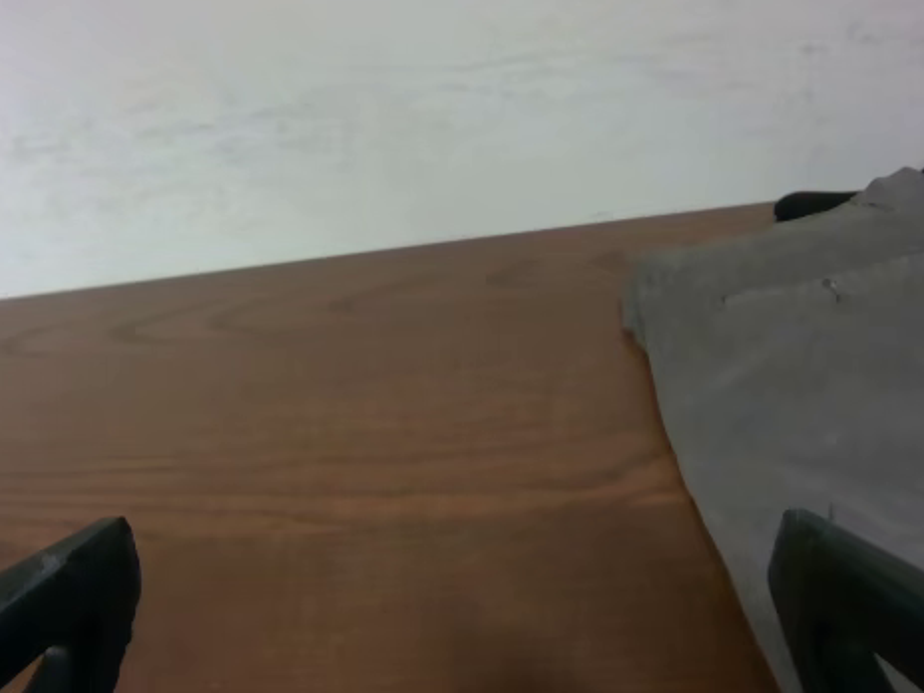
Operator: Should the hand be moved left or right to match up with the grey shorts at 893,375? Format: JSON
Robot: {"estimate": "right"}
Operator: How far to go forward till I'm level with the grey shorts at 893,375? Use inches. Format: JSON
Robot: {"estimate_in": 8.1}
